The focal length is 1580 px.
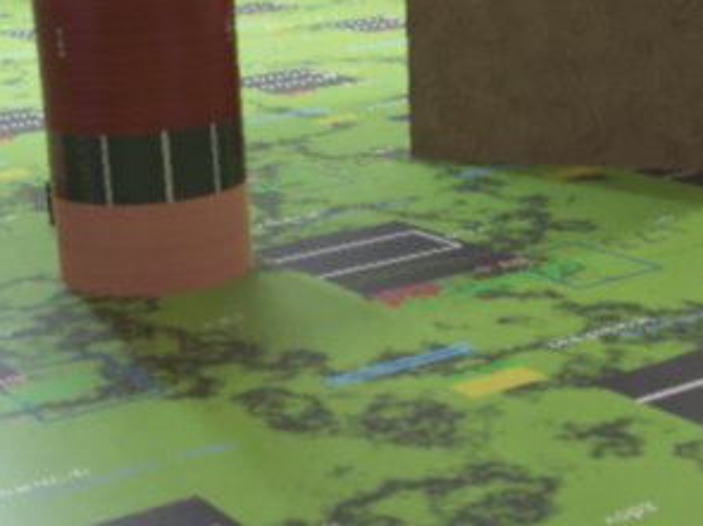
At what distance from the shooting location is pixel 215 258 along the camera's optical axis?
2.254ft

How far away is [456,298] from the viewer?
65.3 cm

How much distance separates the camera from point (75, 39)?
0.655 meters

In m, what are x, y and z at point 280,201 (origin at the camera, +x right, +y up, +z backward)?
(-0.038, 0.033, -0.840)

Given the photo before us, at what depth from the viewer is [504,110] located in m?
0.898

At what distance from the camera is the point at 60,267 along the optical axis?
70.6 cm

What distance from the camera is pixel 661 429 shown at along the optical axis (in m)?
0.504

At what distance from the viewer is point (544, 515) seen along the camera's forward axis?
0.446 meters

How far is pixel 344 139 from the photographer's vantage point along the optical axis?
0.996 meters

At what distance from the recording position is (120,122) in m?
0.659
